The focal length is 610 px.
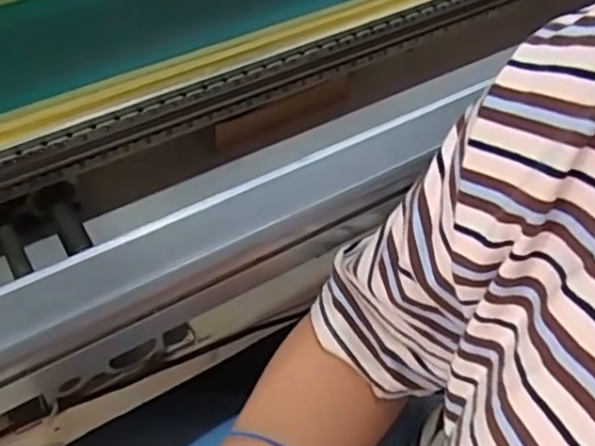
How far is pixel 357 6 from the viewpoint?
536 millimetres

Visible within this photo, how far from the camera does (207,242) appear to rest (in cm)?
36.8

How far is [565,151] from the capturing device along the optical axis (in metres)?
0.238

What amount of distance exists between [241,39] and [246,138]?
11.5cm

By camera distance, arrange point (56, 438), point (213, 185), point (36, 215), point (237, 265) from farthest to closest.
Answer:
point (213, 185), point (36, 215), point (56, 438), point (237, 265)

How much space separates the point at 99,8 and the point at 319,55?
0.635 ft

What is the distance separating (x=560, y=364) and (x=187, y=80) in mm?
326

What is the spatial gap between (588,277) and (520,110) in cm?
7.1

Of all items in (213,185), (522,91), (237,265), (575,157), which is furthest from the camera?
(213,185)

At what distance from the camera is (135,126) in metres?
0.450

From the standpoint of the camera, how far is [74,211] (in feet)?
1.632

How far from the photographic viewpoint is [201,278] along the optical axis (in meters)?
0.365

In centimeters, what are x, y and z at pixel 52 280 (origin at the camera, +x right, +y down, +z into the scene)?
(-14.2, 3.3, 33.6)

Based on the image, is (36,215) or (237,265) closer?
(237,265)

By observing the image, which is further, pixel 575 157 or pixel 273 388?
pixel 273 388

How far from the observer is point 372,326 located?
1.266 ft

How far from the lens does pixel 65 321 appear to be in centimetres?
32.5

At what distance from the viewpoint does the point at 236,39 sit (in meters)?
0.484

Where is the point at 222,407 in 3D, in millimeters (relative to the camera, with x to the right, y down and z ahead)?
(-71, 164, 554)

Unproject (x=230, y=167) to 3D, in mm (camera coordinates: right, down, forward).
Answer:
(-65, -52, 553)

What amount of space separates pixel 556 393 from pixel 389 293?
0.111 meters

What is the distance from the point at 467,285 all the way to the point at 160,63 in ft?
0.942

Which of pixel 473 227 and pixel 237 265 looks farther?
pixel 237 265
